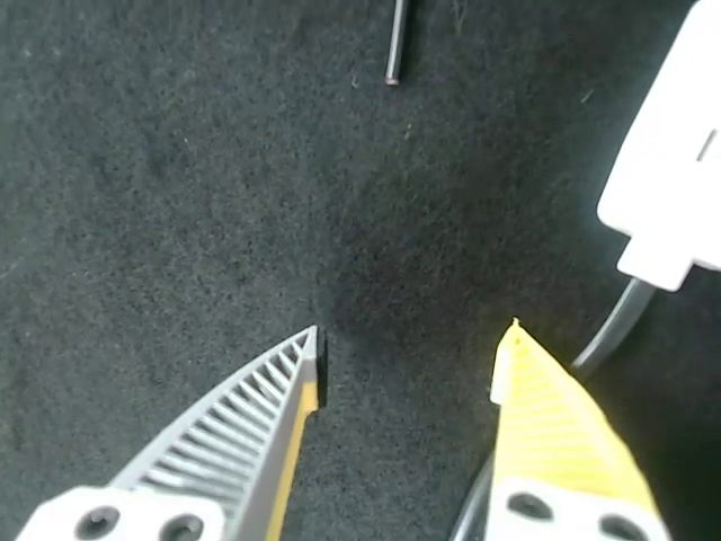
Operator: How far away does the spot at [63, 106] sit from the point where this was shot?
Robot: That's 13.6 cm.
Operator: How far away does the spot at [383, 404] sit from the point where this was shot?
Robot: That's 13.3 cm.
Operator: How far away does the spot at [543, 470] sit from the point where this was shot?
Robot: That's 8.0 cm.
Operator: How far away does the spot at [605, 245] sit from the point where this was shot?
Robot: That's 11.4 cm.
Operator: How far away does the spot at [439, 142] sit from the point where this was shot?
Robot: That's 11.8 cm.
